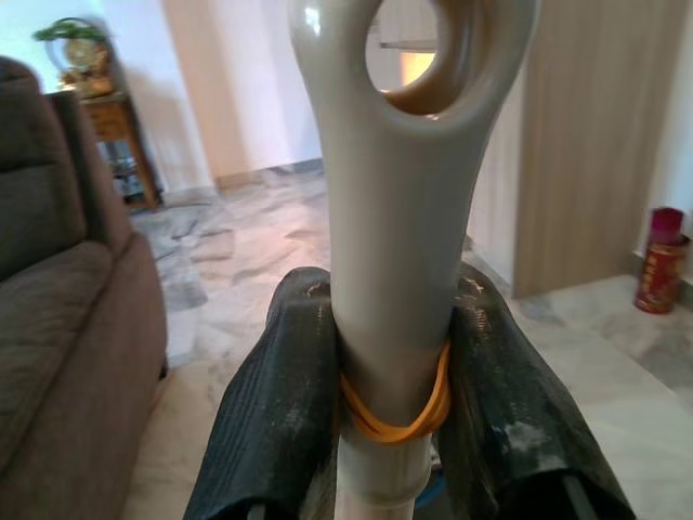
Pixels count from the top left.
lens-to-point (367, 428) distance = 7.5 centimetres
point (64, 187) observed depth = 89.3 centimetres
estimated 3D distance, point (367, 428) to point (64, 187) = 102.2 centimetres
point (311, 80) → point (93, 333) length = 91.7 centimetres
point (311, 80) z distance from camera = 6.1 centimetres
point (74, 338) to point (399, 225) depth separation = 74.1 centimetres
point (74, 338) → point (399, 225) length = 91.3 centimetres
